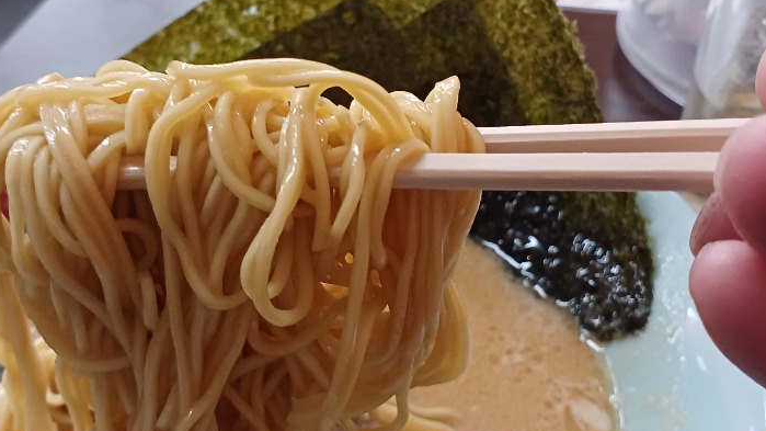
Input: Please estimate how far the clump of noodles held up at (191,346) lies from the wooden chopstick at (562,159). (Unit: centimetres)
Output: ~8.8cm
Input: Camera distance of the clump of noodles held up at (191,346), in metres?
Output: Approximately 0.289m.
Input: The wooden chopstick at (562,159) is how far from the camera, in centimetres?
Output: Maybe 27.0cm.
